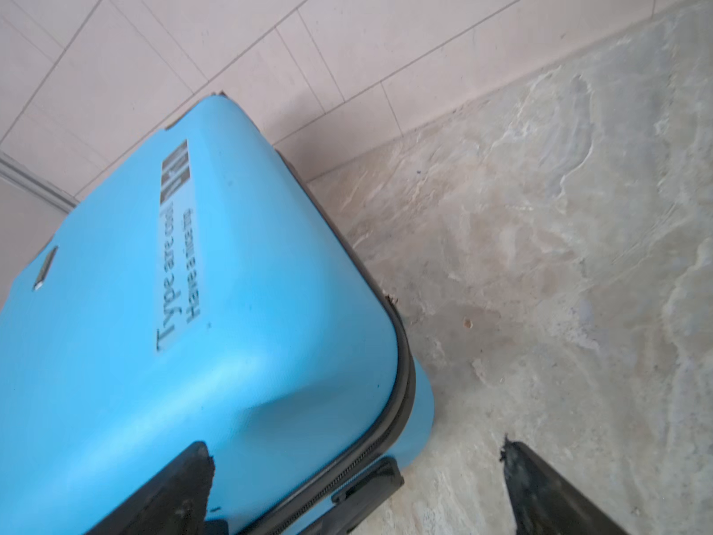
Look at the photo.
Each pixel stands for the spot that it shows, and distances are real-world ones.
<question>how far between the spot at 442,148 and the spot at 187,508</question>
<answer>I'd say 17.2in.</answer>
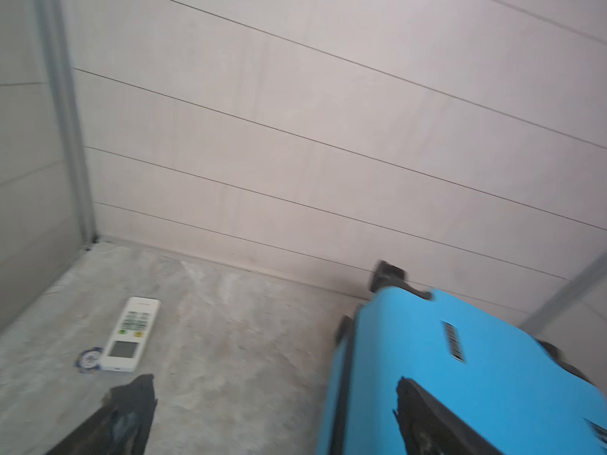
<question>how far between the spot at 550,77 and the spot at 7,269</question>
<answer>I'd say 38.9in.</answer>
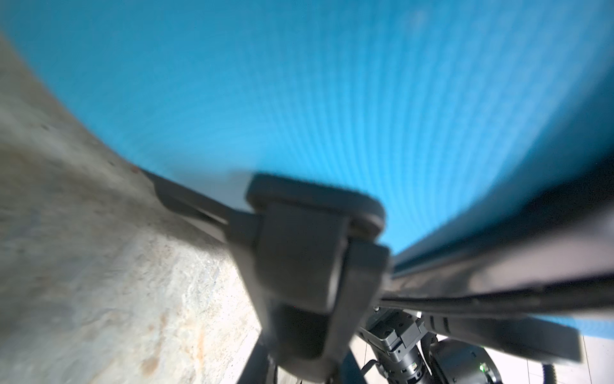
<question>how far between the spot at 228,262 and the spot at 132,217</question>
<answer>I'd say 3.4in.</answer>
